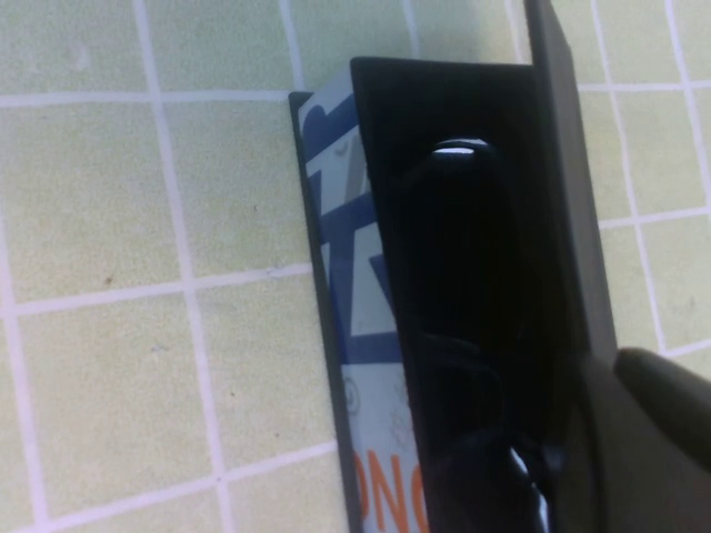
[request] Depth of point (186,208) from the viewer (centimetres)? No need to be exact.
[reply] approx. 17 centimetres
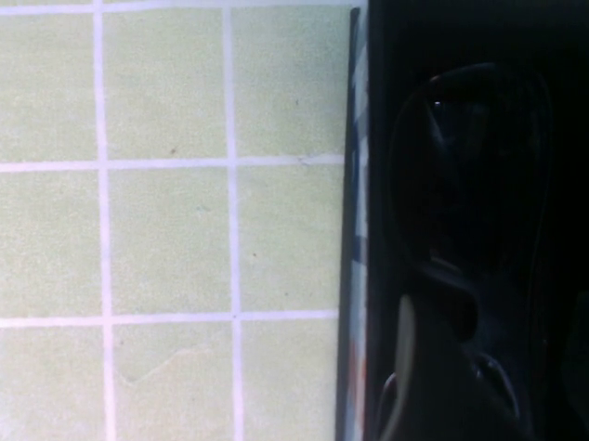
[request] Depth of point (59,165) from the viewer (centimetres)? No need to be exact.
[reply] approx. 18 centimetres
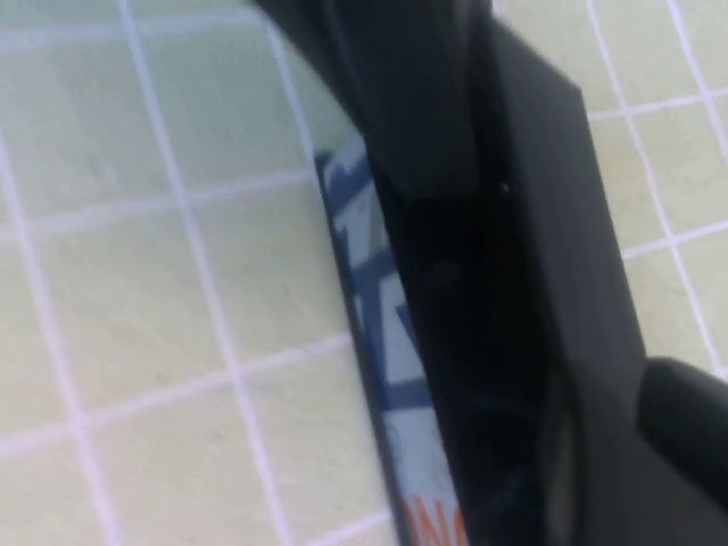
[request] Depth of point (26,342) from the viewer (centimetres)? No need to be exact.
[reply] approx. 17 centimetres
